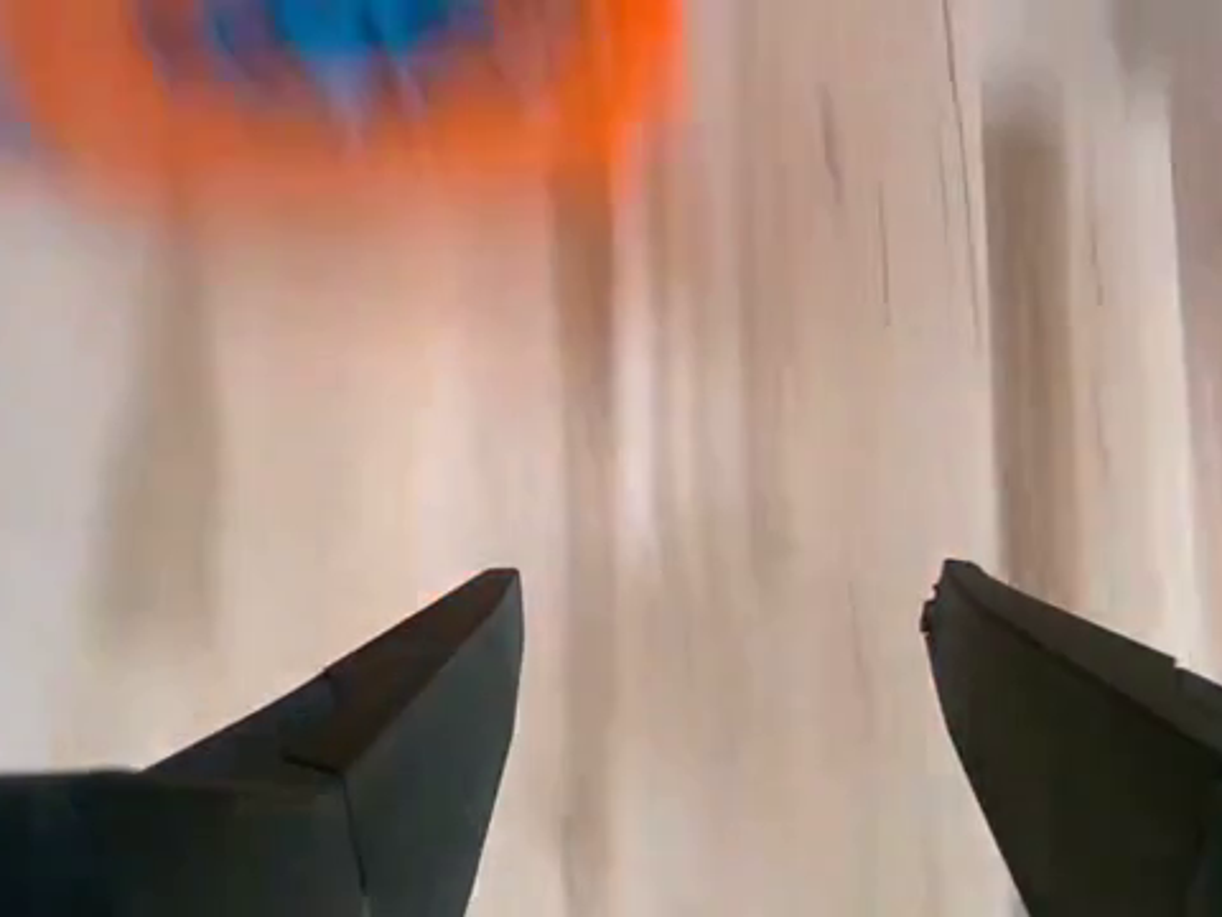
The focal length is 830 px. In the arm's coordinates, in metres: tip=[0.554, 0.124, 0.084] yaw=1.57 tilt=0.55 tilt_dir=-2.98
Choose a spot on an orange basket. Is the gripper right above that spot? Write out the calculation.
Orange basket: pixel (141, 136)
Spot straight below the gripper: (740, 608)
Gap right in the image ≈ -0.153 m
Gap up in the image ≈ 0.119 m
Image right, in the arm's axes = (cos(yaw), sin(yaw)) = (cos(1.57), sin(1.57)) = (0.001, 1.000)
Image up, in the arm's axes = (-sin(yaw), cos(yaw)) = (-1.000, 0.001)
Move = gap right × image right + gap up × image up = -0.153 × (0.001, 1.000) + 0.119 × (-1.000, 0.001) = (-0.119, -0.153) m
Goal = tip + move = (0.554, 0.124) + (-0.119, -0.153) = (0.435, -0.029) m
Distance to move = √((-0.119)² + (-0.153)²) = 0.194 m
Lined up (within 0.02 m)? 0.194 ≥ 0.02, so no
